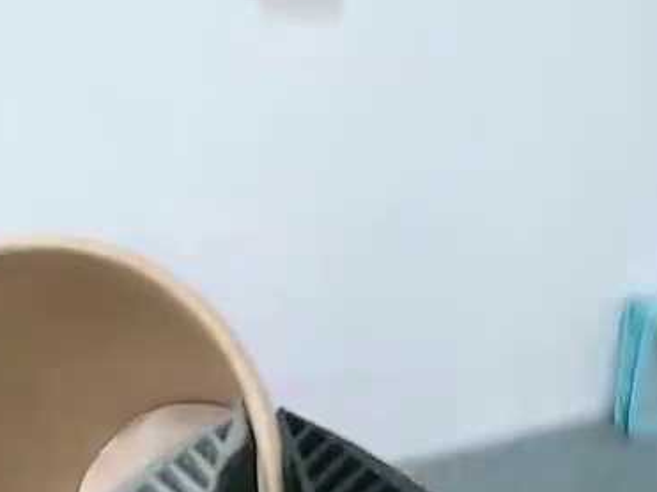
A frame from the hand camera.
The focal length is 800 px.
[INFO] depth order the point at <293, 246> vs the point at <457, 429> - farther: the point at <457, 429>
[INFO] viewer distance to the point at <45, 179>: 45.2 cm
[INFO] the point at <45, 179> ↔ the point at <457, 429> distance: 38.7 cm
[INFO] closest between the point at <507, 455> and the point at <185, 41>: the point at <185, 41>
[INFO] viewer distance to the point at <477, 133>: 54.5 cm
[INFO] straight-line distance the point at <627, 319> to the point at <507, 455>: 15.4 cm
